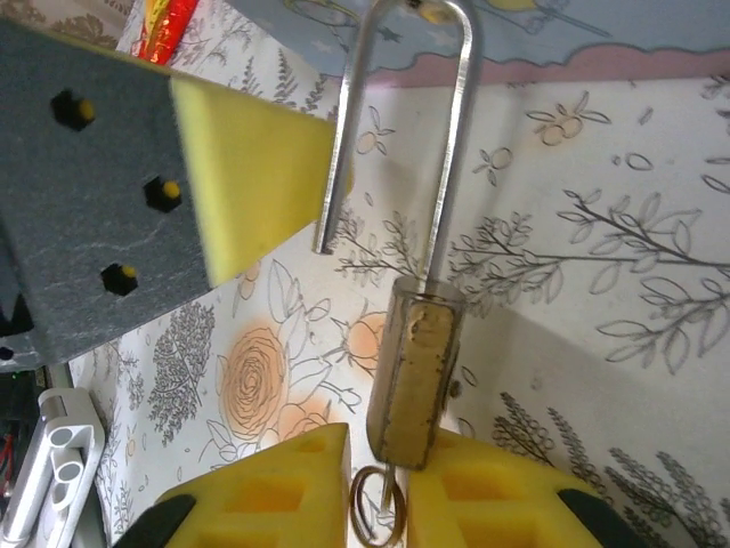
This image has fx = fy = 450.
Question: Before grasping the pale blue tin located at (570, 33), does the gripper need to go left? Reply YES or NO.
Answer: NO

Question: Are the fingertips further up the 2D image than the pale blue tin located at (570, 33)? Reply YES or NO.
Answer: NO

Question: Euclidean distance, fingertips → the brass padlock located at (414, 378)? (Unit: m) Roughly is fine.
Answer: ~0.03 m

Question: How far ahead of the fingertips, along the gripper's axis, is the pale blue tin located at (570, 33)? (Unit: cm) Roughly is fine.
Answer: ~3 cm

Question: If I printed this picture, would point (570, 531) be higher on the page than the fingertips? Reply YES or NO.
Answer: NO

